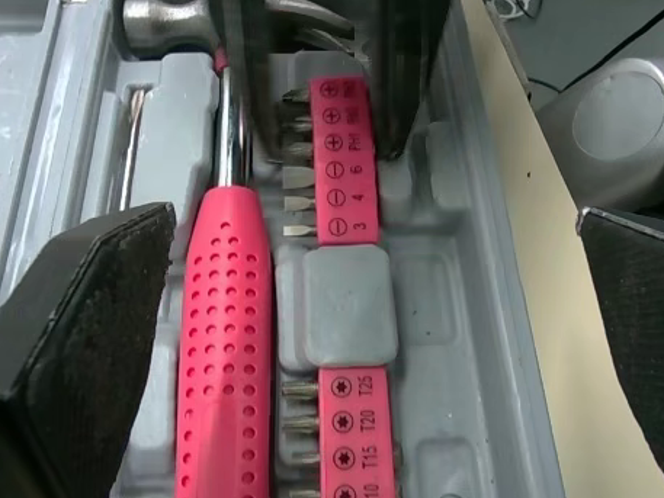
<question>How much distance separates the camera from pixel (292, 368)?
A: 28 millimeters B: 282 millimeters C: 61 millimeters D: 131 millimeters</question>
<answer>D</answer>
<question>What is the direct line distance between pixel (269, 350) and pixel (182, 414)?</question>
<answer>24 millimeters</answer>
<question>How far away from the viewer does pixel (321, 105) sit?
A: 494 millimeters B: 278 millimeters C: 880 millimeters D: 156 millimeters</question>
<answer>D</answer>
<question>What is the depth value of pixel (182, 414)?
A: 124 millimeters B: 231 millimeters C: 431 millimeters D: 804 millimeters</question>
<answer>A</answer>
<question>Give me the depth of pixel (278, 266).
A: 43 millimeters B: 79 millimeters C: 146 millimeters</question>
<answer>C</answer>
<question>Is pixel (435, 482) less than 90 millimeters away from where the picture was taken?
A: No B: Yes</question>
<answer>A</answer>
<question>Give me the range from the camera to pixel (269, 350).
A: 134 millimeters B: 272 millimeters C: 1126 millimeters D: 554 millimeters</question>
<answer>A</answer>
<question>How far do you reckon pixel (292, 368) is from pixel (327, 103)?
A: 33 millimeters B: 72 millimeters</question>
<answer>B</answer>
